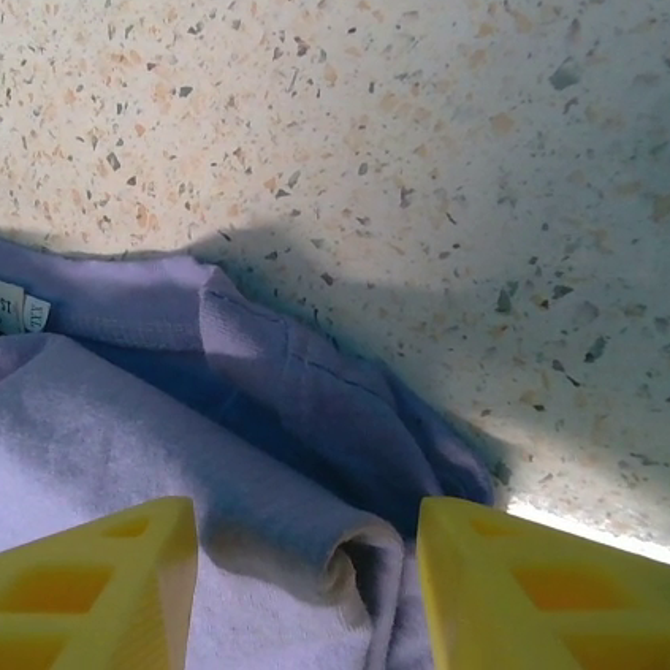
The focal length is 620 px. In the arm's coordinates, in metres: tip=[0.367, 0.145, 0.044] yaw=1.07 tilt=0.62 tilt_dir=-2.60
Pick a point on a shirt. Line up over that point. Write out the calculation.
Shirt: pixel (309, 544)
Going straight down, the gripper lands at: (311, 522)
Offset right in the image ≈ 0.001 m
Offset up in the image ≈ -0.003 m
Image right, in the arm's axes = (cos(yaw), sin(yaw)) = (cos(1.07), sin(1.07)) = (0.480, 0.877)
Image up, in the arm's axes = (-sin(yaw), cos(yaw)) = (-0.877, 0.480)
Move = offset right * image right + offset up * image up = 0.001 * (0.480, 0.877) + (-0.003) * (-0.877, 0.480) = (0.003, -0.001) m
New position = tip + move = (0.367, 0.145) + (0.003, -0.001) = (0.370, 0.144) m
Length of the move = sqrt(0.003^2 + (-0.001)^2) = 0.003 m
Lined up before moving (within 0.02 m)? 0.003 < 0.02, so yes
